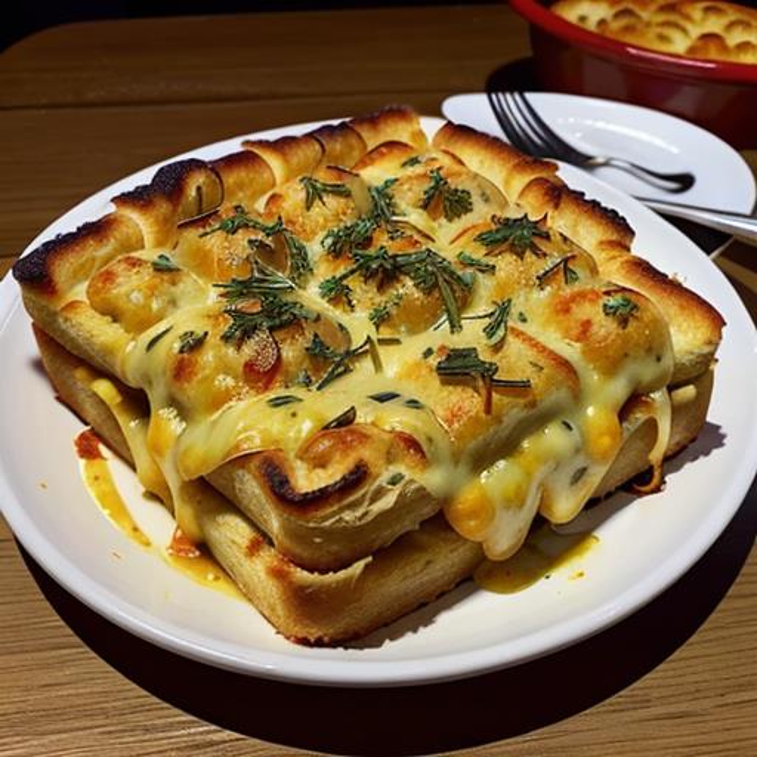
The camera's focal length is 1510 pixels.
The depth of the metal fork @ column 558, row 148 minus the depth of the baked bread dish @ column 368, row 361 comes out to 21.6 centimeters.
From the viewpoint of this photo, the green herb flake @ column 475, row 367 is 44.0 centimeters away.
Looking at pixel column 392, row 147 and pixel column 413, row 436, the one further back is pixel column 392, row 147.
